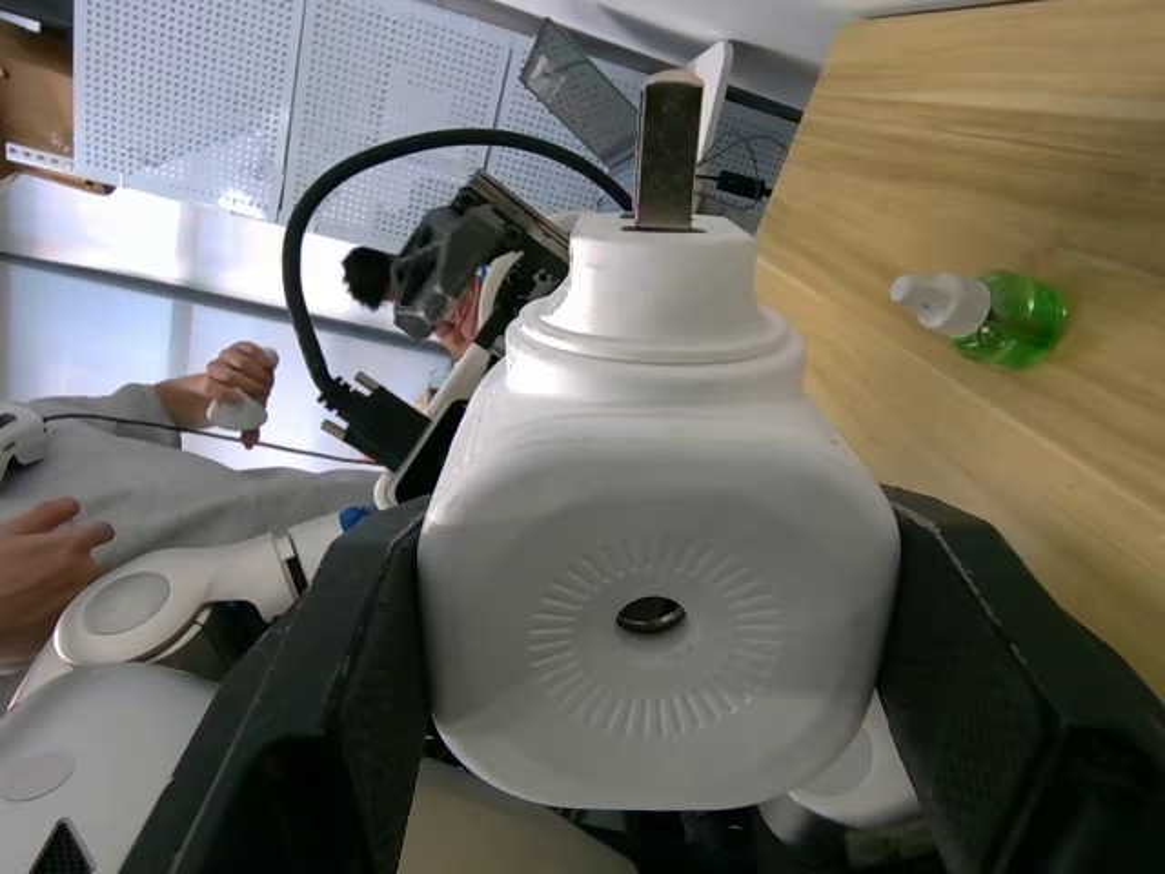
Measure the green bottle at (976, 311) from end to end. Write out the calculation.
Real size ≈ 8.4 cm
Edges: (892, 288), (1062, 335)
Apparent size = √((1062 - 892)² + (335 - 288)²) = 176 px
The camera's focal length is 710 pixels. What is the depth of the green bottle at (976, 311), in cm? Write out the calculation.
Distance from the camera = focal length · real size / apparent size = 710 · 8.4 / 176 = 33.9 cm
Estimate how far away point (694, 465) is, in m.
0.073
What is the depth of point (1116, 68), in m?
0.327
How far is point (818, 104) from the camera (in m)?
0.586
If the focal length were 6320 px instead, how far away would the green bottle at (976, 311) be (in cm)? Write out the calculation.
Distance from the camera = focal length · real size / apparent size = 6320 · 8.4 / 176 = 301.6 cm
